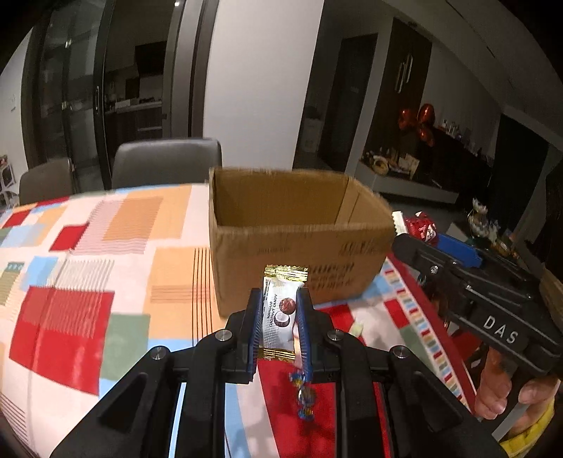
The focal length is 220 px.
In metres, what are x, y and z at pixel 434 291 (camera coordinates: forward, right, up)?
(0.476, 0.431, -0.145)

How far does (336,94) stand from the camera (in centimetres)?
266.1

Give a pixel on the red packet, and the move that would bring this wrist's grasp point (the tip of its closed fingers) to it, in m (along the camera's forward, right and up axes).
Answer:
[420, 226], offset (0.007, 0.107, 0.045)

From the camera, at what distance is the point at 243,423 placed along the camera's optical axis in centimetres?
17.3

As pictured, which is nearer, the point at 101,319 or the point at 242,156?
the point at 101,319

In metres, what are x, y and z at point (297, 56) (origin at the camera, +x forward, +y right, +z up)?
(0.911, 0.107, 1.051)

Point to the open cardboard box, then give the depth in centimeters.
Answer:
[298,247], 21.5 centimeters

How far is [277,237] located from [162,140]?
59.4cm

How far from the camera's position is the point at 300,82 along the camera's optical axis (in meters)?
1.032

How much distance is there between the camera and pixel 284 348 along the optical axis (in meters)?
0.109

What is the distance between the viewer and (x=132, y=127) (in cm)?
232.5

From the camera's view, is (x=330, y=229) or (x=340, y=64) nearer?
(x=330, y=229)

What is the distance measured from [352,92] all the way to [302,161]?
1.278m

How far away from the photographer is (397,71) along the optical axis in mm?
1561

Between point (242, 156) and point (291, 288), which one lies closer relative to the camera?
point (291, 288)

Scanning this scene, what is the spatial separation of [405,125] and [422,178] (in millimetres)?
798

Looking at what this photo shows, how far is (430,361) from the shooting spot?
244 millimetres

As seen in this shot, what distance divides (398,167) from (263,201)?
236.6 cm

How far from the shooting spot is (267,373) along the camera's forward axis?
0.227 metres
